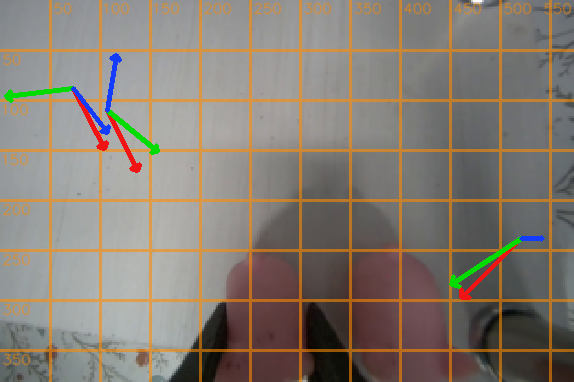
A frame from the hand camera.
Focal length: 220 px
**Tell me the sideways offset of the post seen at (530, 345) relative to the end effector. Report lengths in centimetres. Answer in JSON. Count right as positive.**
{"right_cm": 8.9}

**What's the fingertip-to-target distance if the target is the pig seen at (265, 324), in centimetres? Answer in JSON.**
{"result_cm": 1.9}

